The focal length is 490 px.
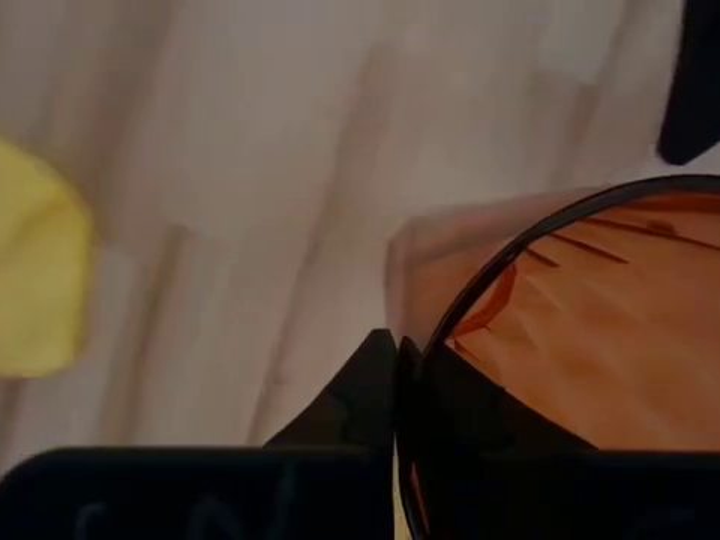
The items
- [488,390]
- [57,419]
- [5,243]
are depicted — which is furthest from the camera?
[57,419]

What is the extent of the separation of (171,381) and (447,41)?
25.8cm

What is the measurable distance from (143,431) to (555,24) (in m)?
0.346

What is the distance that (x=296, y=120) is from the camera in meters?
0.279

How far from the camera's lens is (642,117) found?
0.298 m

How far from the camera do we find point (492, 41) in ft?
0.931

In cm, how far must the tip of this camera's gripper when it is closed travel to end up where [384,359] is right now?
2.1

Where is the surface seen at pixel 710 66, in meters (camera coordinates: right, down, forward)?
(0.140, -0.081, 0.192)

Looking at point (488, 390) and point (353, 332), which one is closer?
point (488, 390)

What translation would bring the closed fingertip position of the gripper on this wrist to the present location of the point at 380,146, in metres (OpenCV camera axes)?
(0.001, -0.093, 0.176)

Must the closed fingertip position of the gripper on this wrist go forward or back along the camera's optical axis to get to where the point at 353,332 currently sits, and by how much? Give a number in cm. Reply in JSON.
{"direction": "forward", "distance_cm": 18.8}

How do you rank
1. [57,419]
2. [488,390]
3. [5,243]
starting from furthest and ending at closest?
[57,419]
[5,243]
[488,390]

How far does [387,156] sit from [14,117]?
207 millimetres

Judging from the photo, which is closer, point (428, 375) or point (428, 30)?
point (428, 375)

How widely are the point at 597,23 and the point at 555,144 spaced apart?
2.94 inches

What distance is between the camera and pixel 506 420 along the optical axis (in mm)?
66

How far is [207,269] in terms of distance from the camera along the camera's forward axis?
0.933 feet

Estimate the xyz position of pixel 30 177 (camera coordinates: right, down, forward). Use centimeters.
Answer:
(-17.5, -4.9, 25.8)

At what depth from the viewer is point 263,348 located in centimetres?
29.3

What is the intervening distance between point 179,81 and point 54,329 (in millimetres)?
154

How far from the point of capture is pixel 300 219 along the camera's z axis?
0.286 meters

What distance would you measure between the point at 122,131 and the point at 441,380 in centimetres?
25.9

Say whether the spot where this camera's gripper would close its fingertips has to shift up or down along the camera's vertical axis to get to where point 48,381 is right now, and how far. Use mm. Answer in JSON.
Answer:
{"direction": "down", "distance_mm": 45}

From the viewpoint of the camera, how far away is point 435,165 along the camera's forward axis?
29.0 cm

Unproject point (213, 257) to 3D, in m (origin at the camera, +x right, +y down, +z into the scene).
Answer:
(-0.085, -0.007, 0.284)

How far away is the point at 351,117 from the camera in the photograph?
11.10 inches
